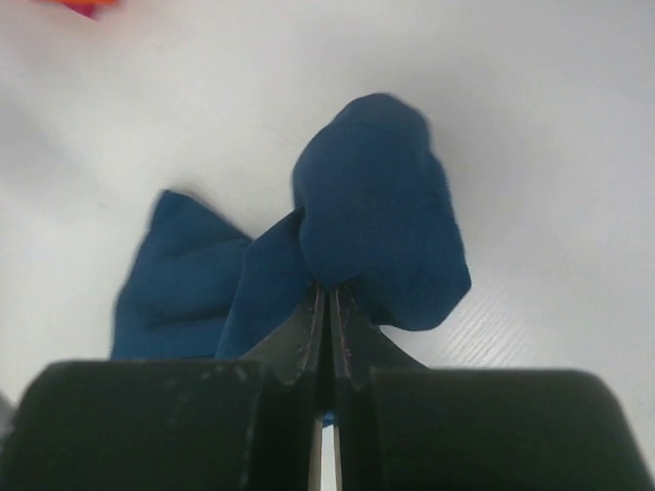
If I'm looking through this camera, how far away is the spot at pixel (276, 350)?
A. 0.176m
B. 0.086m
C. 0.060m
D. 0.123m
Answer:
B
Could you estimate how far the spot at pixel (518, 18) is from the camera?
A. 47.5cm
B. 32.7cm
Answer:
B
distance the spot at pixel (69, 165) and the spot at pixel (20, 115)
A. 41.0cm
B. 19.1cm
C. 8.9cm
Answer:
C
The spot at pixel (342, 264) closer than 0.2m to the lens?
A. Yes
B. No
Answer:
A
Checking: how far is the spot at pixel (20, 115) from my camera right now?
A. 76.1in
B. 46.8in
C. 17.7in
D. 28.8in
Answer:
C
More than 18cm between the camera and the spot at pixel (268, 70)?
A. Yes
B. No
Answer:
A
